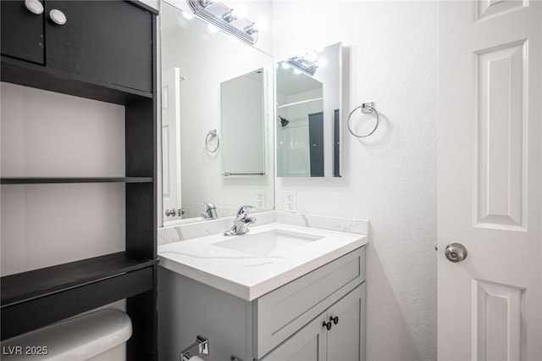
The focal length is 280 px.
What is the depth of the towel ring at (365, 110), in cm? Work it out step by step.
Edges: (363, 102), (363, 138)
Real size ≈ 18.5 cm
Size in the image = 138 - 102 = 36 px
Depth = focal length × real size / size in the image = 280 × 18.5 / 36 = 143.9 cm
